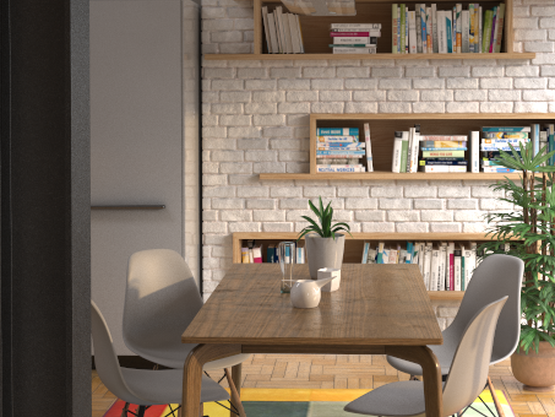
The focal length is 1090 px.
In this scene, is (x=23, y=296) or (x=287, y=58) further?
(x=287, y=58)

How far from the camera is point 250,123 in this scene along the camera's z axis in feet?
20.4

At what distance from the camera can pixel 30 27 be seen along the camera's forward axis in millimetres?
1936

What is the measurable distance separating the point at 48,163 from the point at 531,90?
14.9 feet

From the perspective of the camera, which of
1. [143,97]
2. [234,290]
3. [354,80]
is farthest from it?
[354,80]

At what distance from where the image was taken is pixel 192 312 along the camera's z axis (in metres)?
4.79

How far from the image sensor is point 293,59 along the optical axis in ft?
20.1

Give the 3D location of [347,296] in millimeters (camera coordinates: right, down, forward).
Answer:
(256, 317, 4002)

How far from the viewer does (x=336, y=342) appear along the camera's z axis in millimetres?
3346

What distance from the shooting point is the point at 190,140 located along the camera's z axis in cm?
596

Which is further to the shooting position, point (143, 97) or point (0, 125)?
point (143, 97)

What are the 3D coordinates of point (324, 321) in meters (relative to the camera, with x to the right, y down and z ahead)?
(0.15, 0.36, 3.57)

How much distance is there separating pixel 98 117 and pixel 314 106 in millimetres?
1231

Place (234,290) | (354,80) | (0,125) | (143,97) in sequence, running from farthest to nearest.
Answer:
(354,80)
(143,97)
(234,290)
(0,125)

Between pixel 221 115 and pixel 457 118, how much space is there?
1.35m

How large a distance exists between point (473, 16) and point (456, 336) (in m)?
2.21

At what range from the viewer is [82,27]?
6.41 ft

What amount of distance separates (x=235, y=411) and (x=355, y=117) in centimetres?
198

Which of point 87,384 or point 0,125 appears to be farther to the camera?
point 87,384

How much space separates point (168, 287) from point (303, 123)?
1.77 metres

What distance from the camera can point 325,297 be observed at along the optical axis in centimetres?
398

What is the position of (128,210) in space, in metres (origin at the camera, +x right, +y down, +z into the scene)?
(-0.79, 0.01, 5.81)

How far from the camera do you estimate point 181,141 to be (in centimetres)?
576
